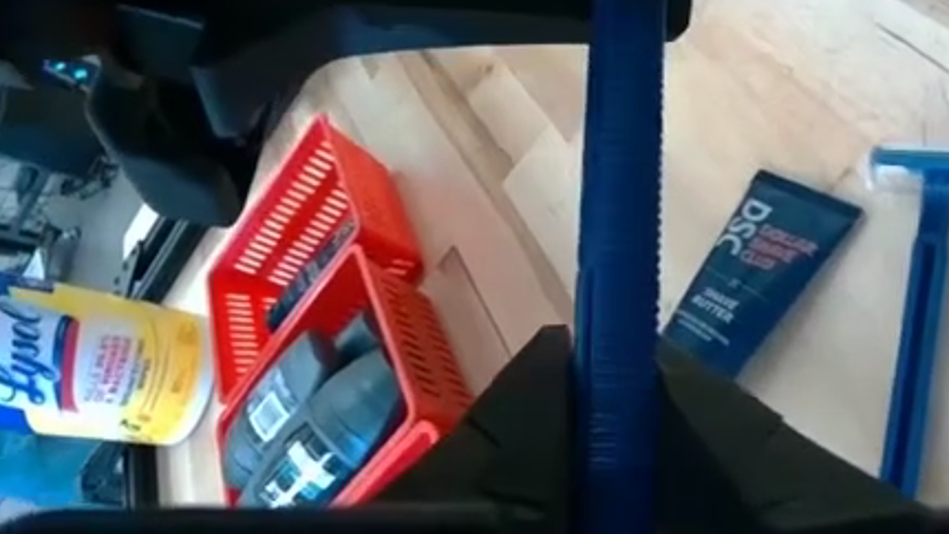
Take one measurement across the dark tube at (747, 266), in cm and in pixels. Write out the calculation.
Physical size ≈ 3.6 cm
Endpoints: (714, 247), (799, 297)
Size in pixels = √((799 - 714)² + (297 - 247)²) = 99 px
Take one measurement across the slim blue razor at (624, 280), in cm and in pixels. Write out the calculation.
Physical size ≈ 1.0 cm
Endpoints: (579, 279), (658, 281)
Size in pixels = √((658 - 579)² + (281 - 279)²) = 79 px
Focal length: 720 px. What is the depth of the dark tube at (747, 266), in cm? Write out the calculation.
Distance from the camera = focal length × physical size / size in pixels = 720 × 3.6 / 99 = 26.2 cm
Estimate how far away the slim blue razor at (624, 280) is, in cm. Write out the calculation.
Distance from the camera = focal length × physical size / size in pixels = 720 × 1.0 / 79 = 9.1 cm
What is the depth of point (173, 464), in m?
0.565
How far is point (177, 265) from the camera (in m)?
0.706
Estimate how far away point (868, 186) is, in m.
0.252
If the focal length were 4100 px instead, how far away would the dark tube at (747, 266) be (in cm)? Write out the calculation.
Distance from the camera = focal length × physical size / size in pixels = 4100 × 3.6 / 99 = 149.1 cm
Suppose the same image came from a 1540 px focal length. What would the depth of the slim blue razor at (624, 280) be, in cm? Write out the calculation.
Distance from the camera = focal length × physical size / size in pixels = 1540 × 1.0 / 79 = 19.5 cm
